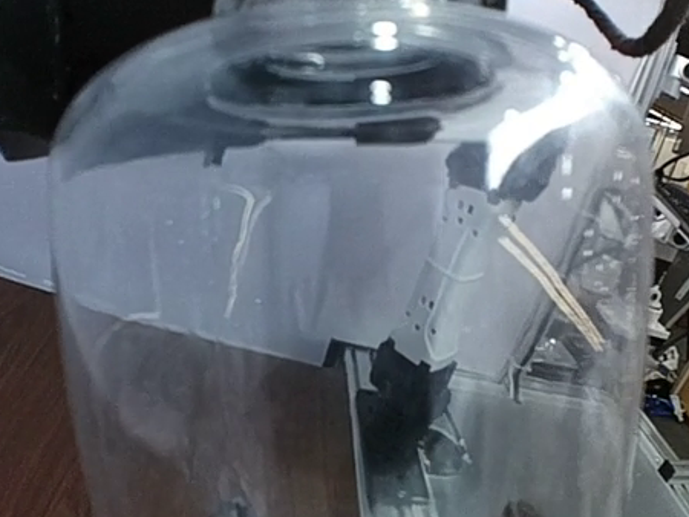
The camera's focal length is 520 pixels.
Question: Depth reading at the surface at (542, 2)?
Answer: 24 inches

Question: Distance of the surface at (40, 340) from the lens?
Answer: 22 inches

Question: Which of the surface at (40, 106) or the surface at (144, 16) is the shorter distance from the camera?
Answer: the surface at (40, 106)

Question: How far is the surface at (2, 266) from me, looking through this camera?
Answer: 27 inches

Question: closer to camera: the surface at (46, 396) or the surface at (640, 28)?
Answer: the surface at (46, 396)

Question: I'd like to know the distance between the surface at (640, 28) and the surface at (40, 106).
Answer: 30 inches

